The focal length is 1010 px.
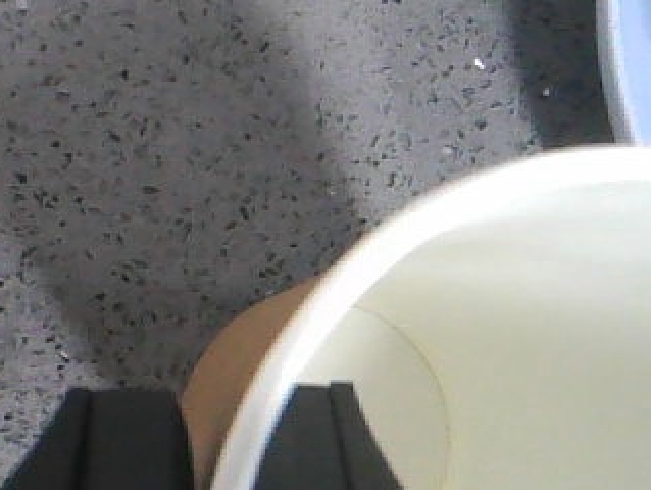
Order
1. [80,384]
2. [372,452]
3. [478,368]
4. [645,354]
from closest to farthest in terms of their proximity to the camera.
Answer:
1. [372,452]
2. [645,354]
3. [478,368]
4. [80,384]

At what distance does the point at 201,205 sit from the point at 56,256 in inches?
1.36

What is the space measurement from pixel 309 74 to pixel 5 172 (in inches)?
2.91

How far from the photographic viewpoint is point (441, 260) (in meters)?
0.14

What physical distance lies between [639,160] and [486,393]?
0.302ft

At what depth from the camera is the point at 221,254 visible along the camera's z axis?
226mm

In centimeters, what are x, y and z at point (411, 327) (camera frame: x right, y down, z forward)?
(1.6, 1.5, 19.0)

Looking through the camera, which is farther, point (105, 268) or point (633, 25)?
point (633, 25)

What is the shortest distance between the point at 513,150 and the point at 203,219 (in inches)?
3.01

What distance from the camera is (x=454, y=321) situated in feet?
0.56

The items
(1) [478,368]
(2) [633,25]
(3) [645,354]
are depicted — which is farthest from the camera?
(2) [633,25]

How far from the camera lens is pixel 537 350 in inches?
6.32

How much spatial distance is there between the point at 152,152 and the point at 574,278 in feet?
0.39

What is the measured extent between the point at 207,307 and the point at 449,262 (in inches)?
3.70

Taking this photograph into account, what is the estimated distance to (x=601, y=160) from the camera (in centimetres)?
9.5

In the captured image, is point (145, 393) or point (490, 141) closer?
point (145, 393)

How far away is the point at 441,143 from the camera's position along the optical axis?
0.24m

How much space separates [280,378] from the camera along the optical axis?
8.6 cm

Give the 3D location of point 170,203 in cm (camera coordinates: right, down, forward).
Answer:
(-3.5, -0.9, 22.4)

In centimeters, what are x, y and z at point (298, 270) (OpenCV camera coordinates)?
(-0.6, 0.6, 22.9)

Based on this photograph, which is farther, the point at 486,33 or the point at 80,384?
the point at 486,33

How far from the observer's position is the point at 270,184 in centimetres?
23.1

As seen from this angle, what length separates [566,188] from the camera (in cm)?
9.7
